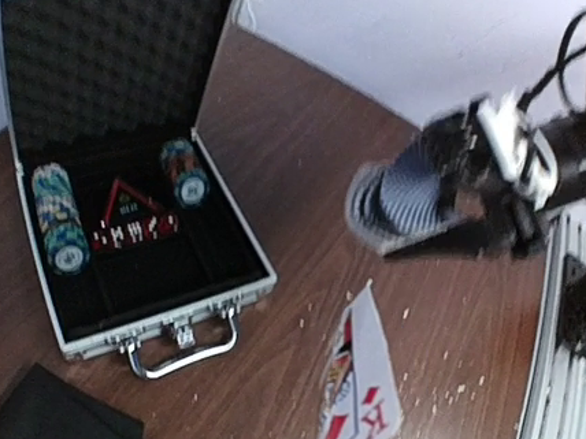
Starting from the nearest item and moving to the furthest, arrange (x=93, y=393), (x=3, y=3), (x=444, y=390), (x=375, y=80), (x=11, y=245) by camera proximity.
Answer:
(x=3, y=3) < (x=93, y=393) < (x=11, y=245) < (x=444, y=390) < (x=375, y=80)

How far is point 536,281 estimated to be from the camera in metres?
0.600

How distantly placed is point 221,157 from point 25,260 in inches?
10.22

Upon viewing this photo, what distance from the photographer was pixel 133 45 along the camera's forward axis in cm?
38.6

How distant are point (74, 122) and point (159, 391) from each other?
0.902 feet

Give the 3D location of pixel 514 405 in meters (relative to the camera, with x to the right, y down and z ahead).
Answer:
(0.253, 0.206, 0.451)

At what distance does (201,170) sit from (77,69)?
16.7 centimetres

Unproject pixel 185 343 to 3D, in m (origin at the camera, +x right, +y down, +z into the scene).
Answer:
(-0.091, 0.103, 0.370)

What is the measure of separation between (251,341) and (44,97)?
0.986 ft

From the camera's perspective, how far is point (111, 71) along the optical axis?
39.9cm

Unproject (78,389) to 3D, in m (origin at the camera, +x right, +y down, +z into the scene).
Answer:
(-0.173, 0.131, 0.323)

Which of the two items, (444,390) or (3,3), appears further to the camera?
(444,390)

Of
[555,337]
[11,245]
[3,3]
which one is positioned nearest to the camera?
[3,3]

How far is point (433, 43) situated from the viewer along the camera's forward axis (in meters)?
0.710

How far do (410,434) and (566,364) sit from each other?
278mm

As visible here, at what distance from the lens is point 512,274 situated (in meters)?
0.592

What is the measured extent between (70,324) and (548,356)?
1.804 ft

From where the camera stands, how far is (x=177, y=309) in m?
0.374

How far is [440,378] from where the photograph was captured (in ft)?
1.467

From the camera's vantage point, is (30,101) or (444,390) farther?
(444,390)

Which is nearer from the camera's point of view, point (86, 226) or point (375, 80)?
point (86, 226)

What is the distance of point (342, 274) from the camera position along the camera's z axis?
1.627 feet

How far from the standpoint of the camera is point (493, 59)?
670mm
